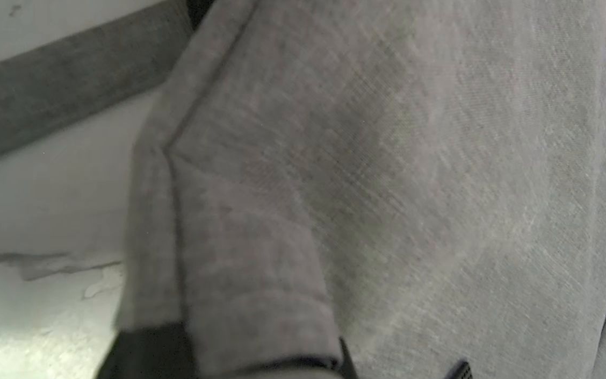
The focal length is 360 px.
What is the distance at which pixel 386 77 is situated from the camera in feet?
0.292

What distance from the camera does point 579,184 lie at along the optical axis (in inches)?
7.87

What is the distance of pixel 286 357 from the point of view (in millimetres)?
66

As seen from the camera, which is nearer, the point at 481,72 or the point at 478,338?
the point at 481,72

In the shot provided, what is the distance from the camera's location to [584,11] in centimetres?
17.1

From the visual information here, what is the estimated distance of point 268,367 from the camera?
0.064 m

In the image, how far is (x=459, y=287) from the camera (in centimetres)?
14.5

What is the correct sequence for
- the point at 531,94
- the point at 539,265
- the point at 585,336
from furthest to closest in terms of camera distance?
the point at 585,336, the point at 539,265, the point at 531,94

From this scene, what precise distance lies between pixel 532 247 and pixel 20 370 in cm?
20.7

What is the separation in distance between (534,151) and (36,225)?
18.8 centimetres

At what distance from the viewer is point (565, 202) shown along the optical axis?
7.67 inches

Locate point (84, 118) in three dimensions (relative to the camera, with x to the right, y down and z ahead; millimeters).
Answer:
(-59, -18, 96)

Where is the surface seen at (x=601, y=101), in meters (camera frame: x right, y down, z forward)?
(0.172, -0.048, 0.204)

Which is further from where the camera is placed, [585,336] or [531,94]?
[585,336]

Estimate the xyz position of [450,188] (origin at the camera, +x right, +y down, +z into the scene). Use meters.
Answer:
(0.050, -0.001, 0.122)

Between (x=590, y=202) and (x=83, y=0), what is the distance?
0.270 meters

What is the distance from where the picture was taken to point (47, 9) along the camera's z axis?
85mm

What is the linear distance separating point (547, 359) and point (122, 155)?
26.1cm

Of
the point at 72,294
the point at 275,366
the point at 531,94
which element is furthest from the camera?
the point at 531,94

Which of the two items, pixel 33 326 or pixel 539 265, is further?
pixel 539 265

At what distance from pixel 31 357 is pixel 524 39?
7.61 inches

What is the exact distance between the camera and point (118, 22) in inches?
3.65

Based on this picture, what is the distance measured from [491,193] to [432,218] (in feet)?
0.130
